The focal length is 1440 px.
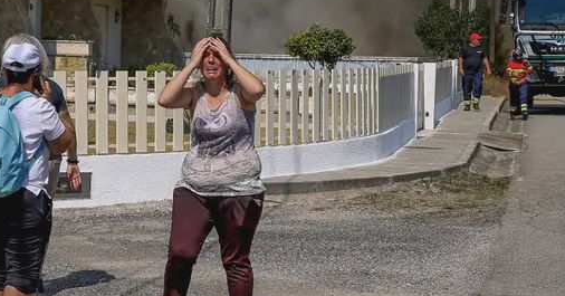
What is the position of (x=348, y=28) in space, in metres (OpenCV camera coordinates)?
(2.62, -4.71, 56.75)

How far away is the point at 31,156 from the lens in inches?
281

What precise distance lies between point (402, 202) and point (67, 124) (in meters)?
6.78

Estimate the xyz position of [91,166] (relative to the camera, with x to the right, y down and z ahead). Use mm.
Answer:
(-1769, 176, 13371)

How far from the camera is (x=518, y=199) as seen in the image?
1504 cm

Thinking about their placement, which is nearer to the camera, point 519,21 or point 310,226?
point 310,226

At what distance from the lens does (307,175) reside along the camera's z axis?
612 inches

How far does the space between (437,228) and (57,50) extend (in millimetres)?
15263

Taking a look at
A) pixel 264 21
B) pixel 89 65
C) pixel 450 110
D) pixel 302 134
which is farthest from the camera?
pixel 264 21

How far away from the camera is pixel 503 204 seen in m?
14.5

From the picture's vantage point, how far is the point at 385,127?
19203mm

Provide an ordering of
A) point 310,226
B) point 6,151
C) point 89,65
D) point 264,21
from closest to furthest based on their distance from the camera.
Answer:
point 6,151 < point 310,226 < point 89,65 < point 264,21

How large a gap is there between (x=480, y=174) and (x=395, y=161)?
110 cm

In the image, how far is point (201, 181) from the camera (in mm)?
7316

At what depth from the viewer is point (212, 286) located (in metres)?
9.22

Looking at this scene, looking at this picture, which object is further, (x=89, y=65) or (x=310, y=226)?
(x=89, y=65)

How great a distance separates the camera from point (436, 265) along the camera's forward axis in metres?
10.2

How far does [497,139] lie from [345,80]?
7.85 meters

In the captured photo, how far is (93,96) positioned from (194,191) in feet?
20.9

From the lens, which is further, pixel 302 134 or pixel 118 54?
pixel 118 54

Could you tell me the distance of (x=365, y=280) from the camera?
31.1ft

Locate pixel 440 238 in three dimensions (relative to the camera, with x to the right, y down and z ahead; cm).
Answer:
(129, 74, 1174)

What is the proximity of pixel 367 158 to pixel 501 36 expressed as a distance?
47077mm
